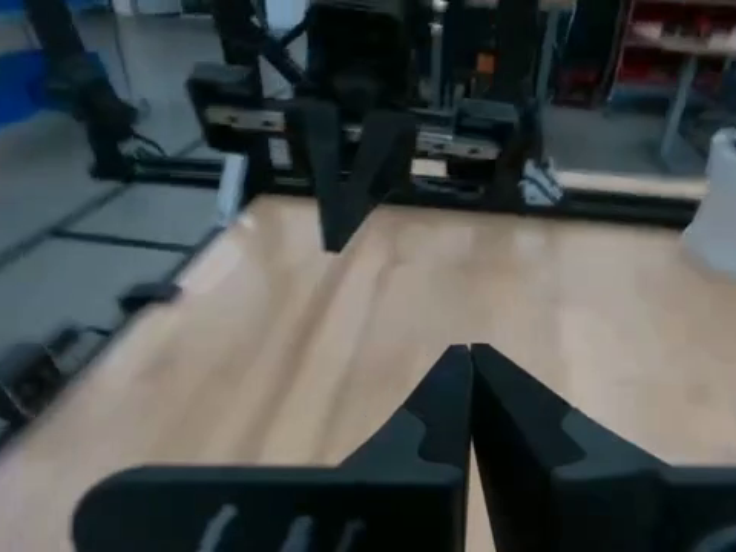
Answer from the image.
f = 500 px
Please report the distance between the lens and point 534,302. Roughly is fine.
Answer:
Depth: 20 in.
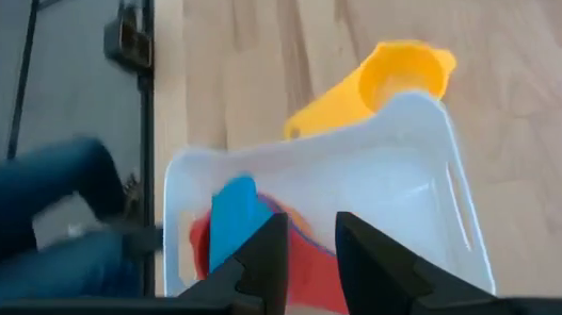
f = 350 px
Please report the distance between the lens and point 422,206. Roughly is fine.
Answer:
Depth: 10 in.
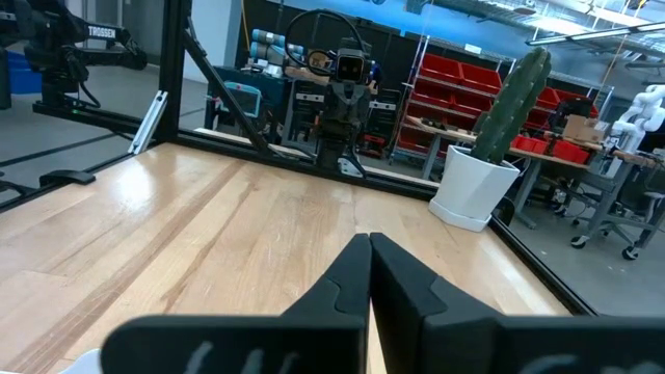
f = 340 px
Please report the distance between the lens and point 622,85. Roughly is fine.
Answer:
Depth: 163 in.
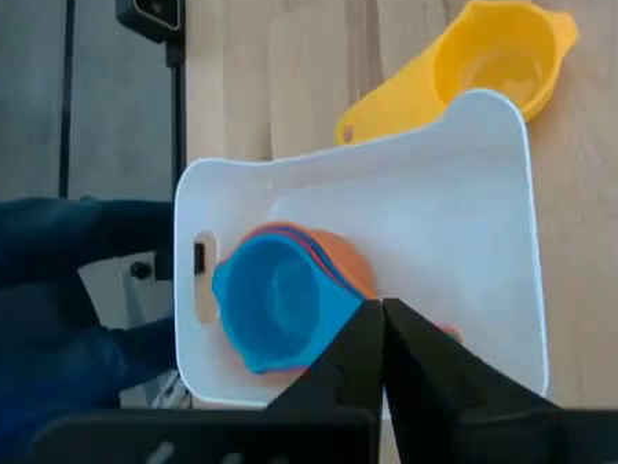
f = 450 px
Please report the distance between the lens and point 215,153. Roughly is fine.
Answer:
Depth: 14 in.
